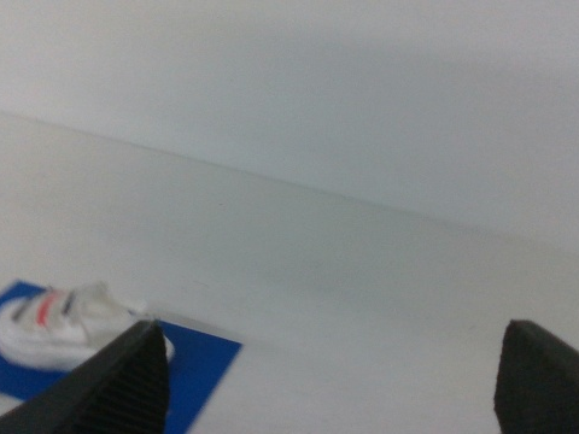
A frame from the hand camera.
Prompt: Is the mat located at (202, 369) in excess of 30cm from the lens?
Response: yep

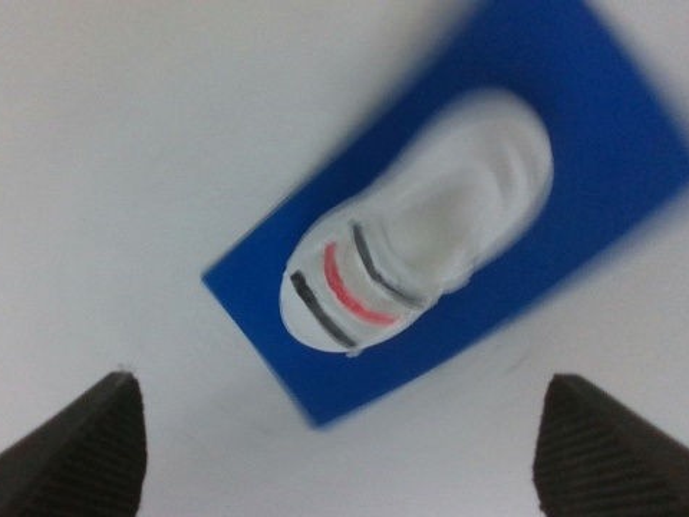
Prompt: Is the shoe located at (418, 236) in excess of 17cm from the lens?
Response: yep

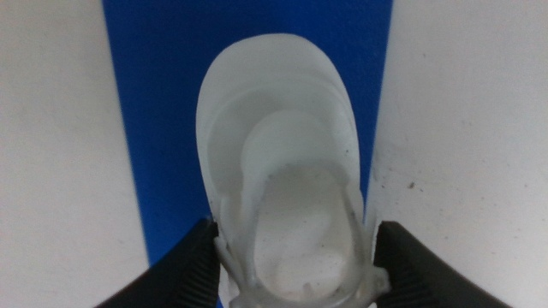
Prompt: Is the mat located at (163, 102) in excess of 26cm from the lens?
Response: nope

